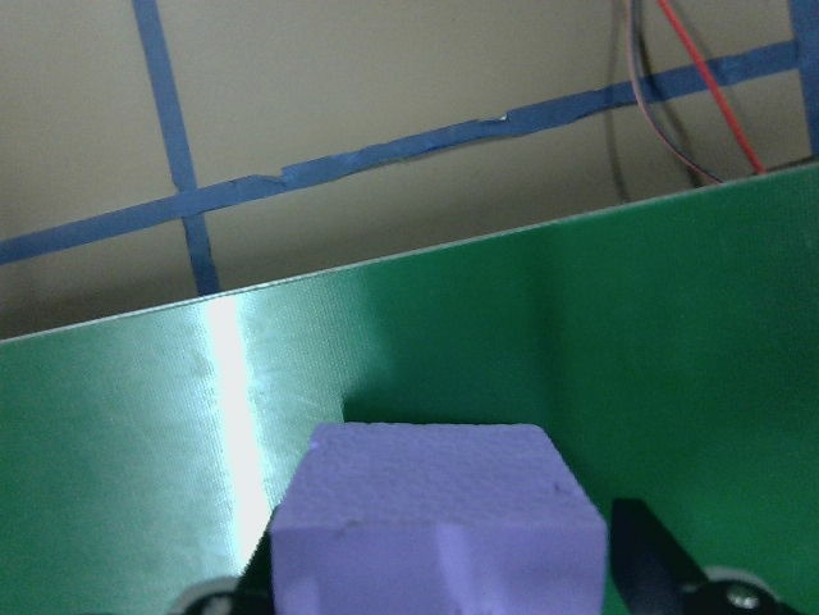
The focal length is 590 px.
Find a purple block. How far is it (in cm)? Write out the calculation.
Pixel: (484, 541)
Edge pixels: (274, 518), (600, 518)
Size in pixels = 600 − 274 = 326 px
Physical size ≈ 6.5 cm
Distance from the camera = focal length × physical size / size in pixels = 590 × 6.5 / 326 = 11.8 cm
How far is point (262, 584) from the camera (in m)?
0.11
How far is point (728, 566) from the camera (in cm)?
15.7
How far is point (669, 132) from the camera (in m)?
0.21
